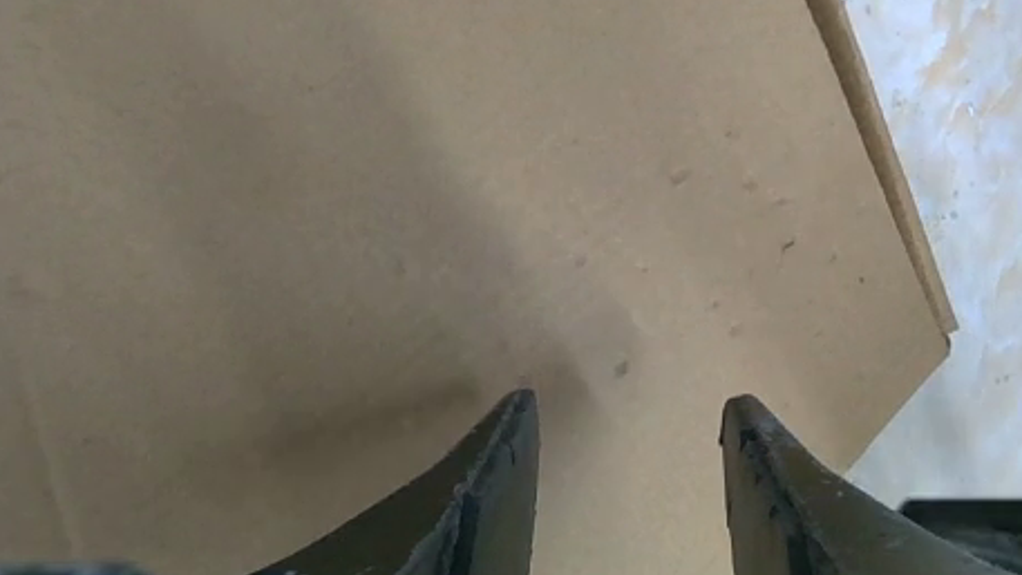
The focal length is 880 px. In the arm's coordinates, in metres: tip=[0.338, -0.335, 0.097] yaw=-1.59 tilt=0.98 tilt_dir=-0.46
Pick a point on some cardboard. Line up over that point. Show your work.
Cardboard: at (358, 101)
Spot straight below the gripper: (579, 403)
Error right in the image ≈ -0.042 m
Error up in the image ≈ 0.053 m
Image right, in the arm's axes = (cos(yaw), sin(yaw)) = (cos(-1.59), sin(-1.59)) = (-0.019, -1.000)
Image up, in the arm's axes = (-sin(yaw), cos(yaw)) = (1.000, -0.019)
Move = error right × image right + error up × image up = -0.042 × (-0.019, -1.000) + 0.053 × (1.000, -0.019) = (0.054, 0.041) m
Target = tip + move = (0.338, -0.335) + (0.054, 0.041) = (0.392, -0.294) m
Length of the move = √(0.054² + 0.041²) = 0.068 m
Lined up before moving (within 0.02 m)? 0.068 ≥ 0.02, so no
